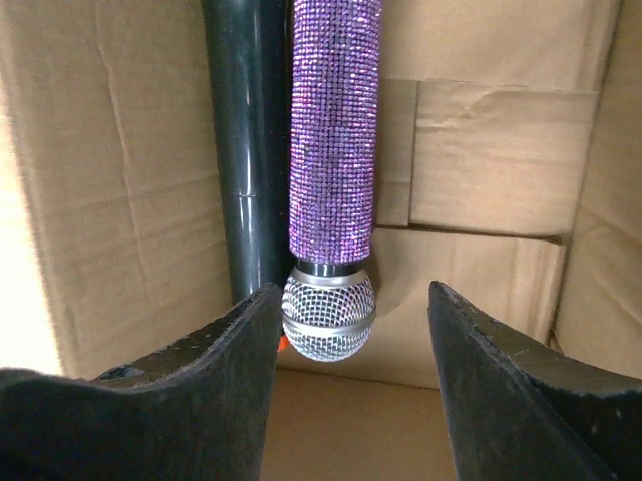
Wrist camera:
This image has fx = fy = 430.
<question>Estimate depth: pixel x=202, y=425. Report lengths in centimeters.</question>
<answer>7.4 centimetres.</answer>
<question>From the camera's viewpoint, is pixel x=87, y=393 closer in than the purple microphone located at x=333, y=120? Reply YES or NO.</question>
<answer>YES</answer>
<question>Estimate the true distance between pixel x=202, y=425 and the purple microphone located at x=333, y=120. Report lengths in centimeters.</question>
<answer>Around 14.5 centimetres, point to point.</answer>
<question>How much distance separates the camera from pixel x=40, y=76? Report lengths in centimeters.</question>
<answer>Estimated at 14.6 centimetres.</answer>
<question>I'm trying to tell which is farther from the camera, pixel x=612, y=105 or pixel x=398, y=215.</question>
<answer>It's pixel x=398, y=215.</answer>
